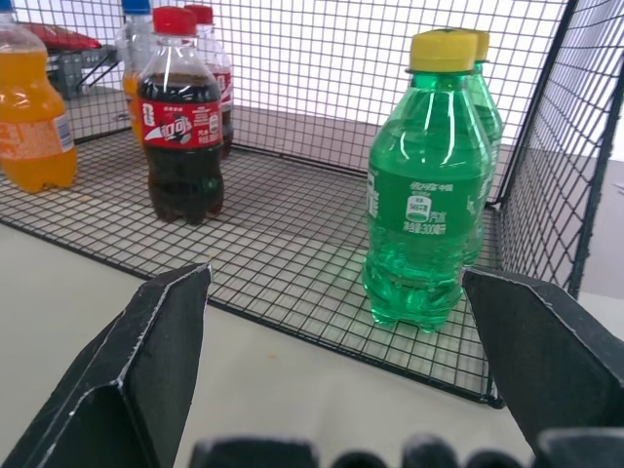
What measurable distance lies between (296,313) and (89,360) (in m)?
0.18

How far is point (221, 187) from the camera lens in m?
0.33

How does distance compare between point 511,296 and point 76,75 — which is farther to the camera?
point 76,75

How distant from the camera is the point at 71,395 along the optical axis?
5.6 cm

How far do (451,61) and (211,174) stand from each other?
202 millimetres

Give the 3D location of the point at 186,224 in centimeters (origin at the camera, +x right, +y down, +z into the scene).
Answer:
(-10.2, -0.8, 32.5)

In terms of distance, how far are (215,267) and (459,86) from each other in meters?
0.19

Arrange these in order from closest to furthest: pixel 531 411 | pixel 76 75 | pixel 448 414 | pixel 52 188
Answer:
pixel 531 411, pixel 448 414, pixel 52 188, pixel 76 75

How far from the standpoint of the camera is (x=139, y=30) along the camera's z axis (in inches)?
16.24

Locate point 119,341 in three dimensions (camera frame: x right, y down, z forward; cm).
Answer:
(-3.1, 1.8, 6.4)

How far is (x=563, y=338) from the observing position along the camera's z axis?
0.07m

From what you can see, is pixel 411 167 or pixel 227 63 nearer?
pixel 411 167

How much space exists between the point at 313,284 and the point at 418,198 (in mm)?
105

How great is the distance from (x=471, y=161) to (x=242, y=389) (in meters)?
0.16

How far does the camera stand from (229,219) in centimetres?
33.9

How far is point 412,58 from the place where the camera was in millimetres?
184

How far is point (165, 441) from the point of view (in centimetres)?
6.9

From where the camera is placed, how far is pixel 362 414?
0.600 ft

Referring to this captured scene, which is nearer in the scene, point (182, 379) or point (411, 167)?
point (182, 379)

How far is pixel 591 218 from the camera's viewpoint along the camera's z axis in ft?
0.47

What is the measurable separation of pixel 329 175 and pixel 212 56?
0.18 metres

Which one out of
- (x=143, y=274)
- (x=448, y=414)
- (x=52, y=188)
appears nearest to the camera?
(x=448, y=414)

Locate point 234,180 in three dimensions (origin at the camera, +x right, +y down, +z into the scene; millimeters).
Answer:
(-77, -56, 411)
